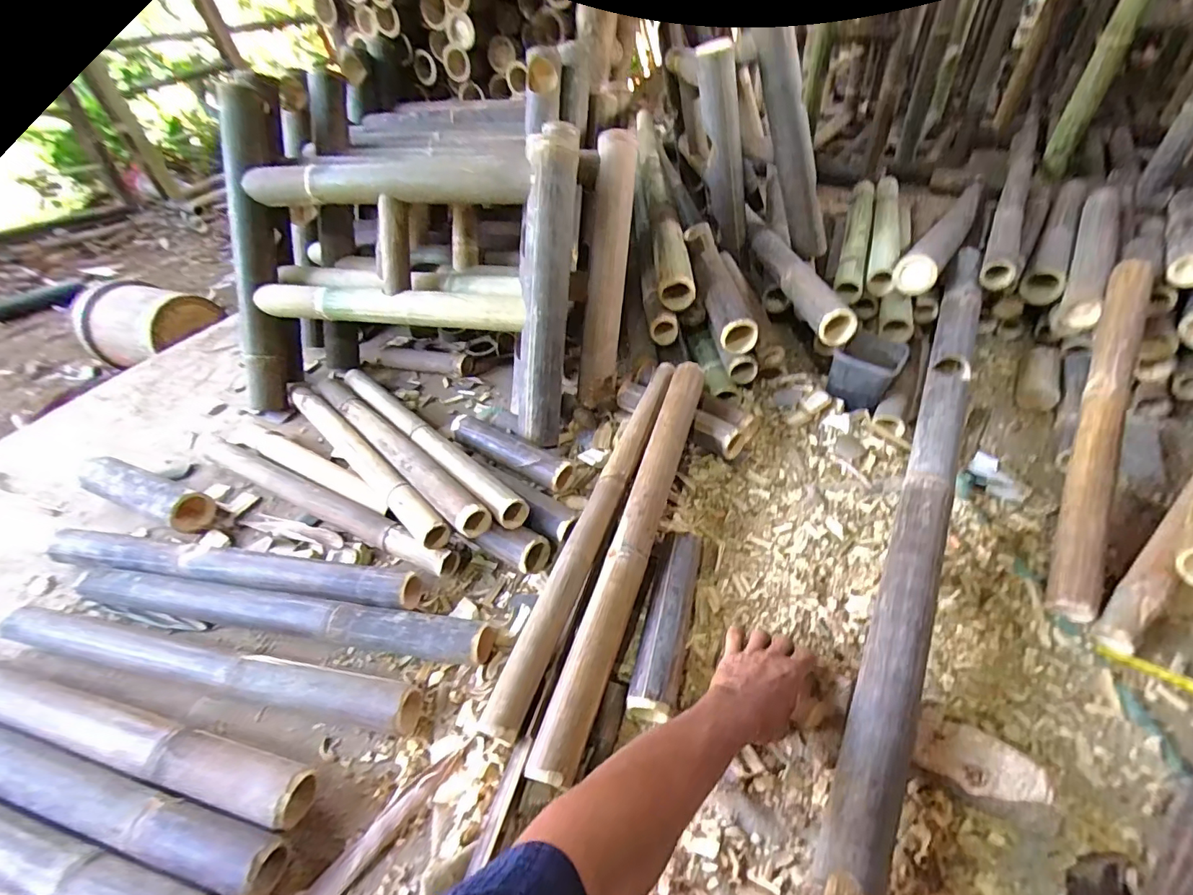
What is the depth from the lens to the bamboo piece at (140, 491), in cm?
91.5
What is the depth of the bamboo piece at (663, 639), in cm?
67.1
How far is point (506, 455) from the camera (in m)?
0.89
